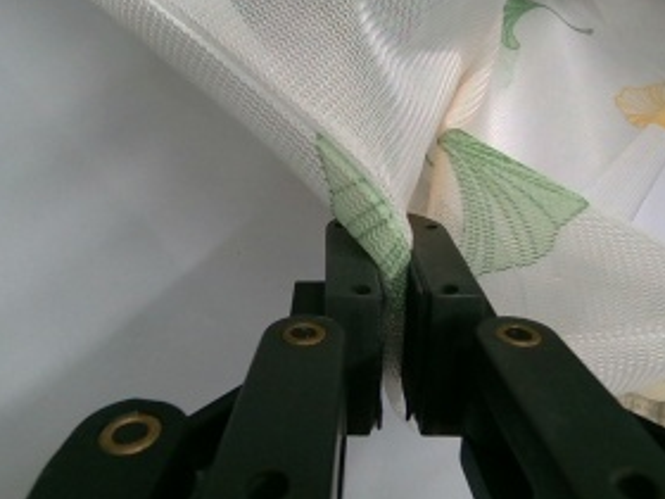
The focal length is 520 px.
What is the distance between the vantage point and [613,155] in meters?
0.19

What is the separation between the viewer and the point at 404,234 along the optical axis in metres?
0.10

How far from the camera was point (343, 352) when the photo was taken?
2.75 inches

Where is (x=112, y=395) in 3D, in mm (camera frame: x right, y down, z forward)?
(-47, 31, 111)

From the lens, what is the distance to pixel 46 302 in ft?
0.36

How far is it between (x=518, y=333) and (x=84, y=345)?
0.292 ft

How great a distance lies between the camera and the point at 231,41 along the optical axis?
0.10 metres

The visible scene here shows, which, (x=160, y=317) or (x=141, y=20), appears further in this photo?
(x=160, y=317)

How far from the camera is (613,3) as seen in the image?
21.3 centimetres

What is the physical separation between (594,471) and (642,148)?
0.620 feet

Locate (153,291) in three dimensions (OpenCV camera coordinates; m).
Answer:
(-0.042, 0.010, 0.121)

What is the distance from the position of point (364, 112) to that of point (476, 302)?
0.05 meters

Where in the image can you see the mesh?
[366,210]

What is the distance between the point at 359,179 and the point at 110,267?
0.203ft

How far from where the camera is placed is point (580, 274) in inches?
5.27

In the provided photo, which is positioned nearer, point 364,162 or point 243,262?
point 364,162

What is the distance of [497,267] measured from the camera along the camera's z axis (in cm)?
14.0

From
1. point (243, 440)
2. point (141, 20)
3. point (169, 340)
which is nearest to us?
point (243, 440)
